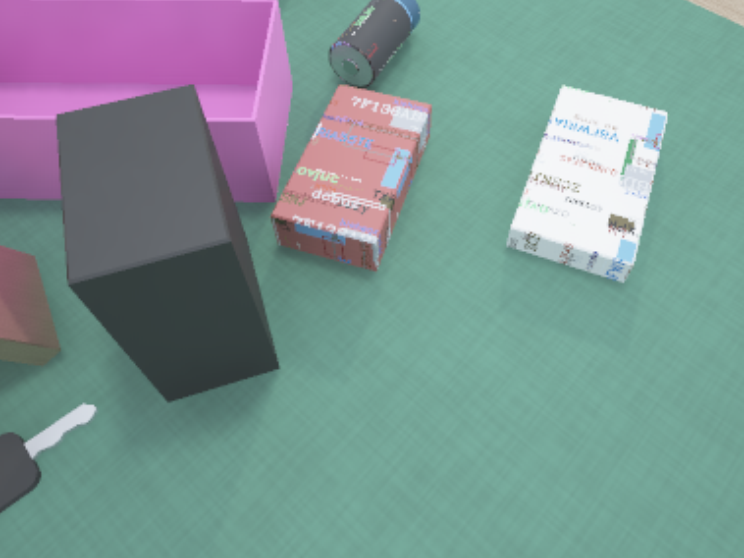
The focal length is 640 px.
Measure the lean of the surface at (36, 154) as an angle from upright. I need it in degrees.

0

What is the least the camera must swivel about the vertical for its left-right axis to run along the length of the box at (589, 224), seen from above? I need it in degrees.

67

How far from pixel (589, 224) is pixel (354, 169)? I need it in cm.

10

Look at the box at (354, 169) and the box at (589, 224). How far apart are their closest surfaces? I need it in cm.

5

